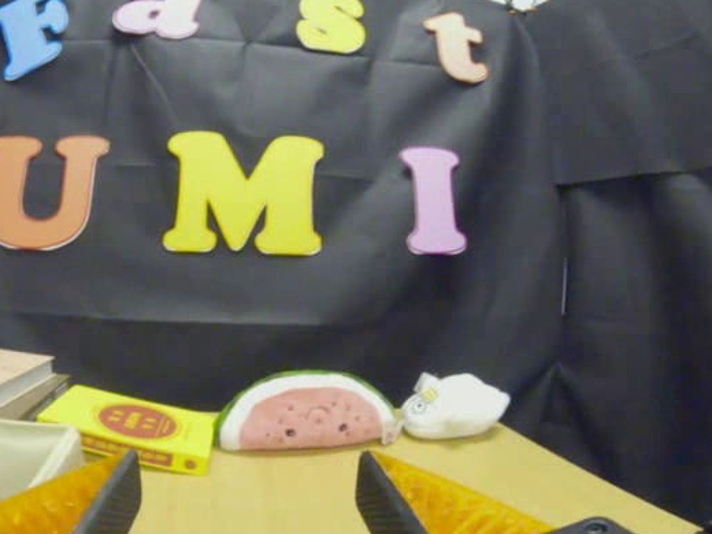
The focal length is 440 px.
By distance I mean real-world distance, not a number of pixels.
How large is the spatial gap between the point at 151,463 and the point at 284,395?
240mm

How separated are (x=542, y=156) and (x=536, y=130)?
9.0 centimetres

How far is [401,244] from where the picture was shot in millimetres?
1057

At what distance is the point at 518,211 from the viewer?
1.133 meters

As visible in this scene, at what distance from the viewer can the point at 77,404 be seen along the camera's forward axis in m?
0.559

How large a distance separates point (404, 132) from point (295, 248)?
0.438 metres

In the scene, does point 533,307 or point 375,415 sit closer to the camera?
point 375,415

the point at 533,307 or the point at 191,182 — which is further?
the point at 533,307

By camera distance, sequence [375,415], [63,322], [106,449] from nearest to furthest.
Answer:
[106,449], [375,415], [63,322]

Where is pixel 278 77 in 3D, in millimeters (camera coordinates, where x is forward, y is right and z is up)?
(985, -171, 537)

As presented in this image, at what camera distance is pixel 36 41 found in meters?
0.809

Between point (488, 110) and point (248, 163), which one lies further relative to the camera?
point (488, 110)

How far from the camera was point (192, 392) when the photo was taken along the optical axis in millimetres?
910

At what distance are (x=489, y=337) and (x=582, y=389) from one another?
1.102 feet

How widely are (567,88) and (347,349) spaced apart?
105.3cm

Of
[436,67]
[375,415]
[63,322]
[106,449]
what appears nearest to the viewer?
[106,449]

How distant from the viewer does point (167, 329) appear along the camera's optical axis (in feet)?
2.963

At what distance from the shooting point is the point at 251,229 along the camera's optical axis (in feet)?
3.202

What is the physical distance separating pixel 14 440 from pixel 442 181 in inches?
41.38

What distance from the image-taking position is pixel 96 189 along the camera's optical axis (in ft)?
2.882

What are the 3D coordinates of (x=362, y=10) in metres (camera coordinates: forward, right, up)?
(1.044, 0.059, 0.822)

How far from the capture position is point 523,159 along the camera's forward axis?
1143 mm

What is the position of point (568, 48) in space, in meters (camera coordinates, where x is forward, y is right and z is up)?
(1.053, 0.686, 0.730)
